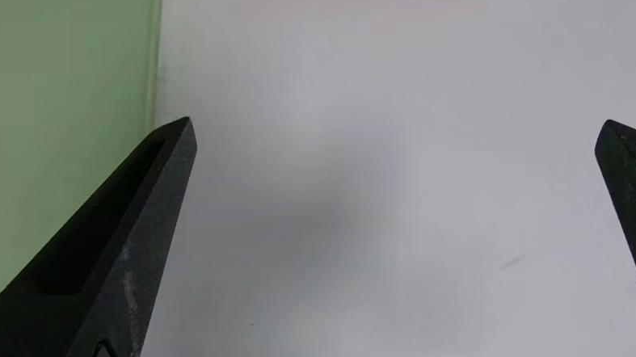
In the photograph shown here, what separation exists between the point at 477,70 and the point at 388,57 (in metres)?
0.054

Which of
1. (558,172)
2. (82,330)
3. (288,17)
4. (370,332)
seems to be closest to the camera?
(82,330)

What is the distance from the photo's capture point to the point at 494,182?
292 millimetres

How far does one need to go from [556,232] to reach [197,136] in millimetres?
206

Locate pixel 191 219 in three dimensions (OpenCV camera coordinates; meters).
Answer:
(-0.067, 0.022, 0.286)

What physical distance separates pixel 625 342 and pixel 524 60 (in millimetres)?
168

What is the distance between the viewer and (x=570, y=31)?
31.8 centimetres

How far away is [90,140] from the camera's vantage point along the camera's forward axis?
0.298 meters

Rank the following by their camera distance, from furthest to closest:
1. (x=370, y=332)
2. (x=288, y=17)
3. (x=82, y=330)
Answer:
(x=288, y=17) → (x=370, y=332) → (x=82, y=330)

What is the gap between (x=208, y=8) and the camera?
32.1 centimetres

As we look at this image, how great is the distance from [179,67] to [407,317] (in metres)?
0.190

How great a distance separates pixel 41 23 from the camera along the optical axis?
0.316m

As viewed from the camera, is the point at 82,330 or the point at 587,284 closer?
the point at 82,330

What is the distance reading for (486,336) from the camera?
270mm

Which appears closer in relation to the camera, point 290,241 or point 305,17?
point 290,241

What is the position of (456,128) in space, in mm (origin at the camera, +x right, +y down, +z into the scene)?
(80, -29, 300)

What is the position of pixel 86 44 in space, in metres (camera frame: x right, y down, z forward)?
(-0.135, -0.078, 0.313)

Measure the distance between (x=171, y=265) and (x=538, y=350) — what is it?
0.641 feet

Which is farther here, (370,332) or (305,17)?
(305,17)

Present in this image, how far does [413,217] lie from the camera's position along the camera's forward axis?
286 mm

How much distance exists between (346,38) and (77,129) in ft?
0.532

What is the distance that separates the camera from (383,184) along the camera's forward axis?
0.291m

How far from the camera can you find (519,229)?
0.285 m
